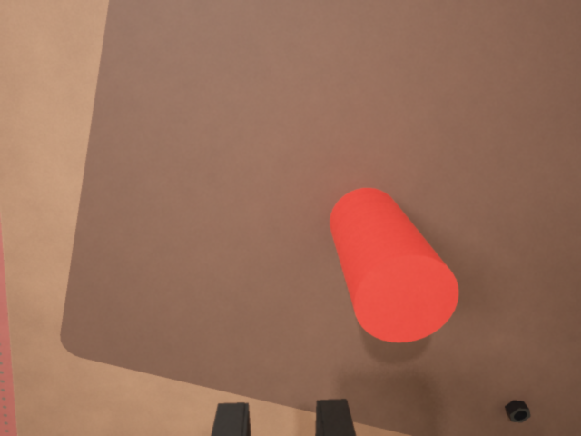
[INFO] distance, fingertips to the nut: 21.3 cm
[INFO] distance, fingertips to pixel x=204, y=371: 13.8 cm
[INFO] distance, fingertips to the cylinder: 6.1 cm
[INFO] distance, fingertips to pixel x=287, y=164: 11.6 cm
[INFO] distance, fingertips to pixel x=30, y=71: 18.0 cm
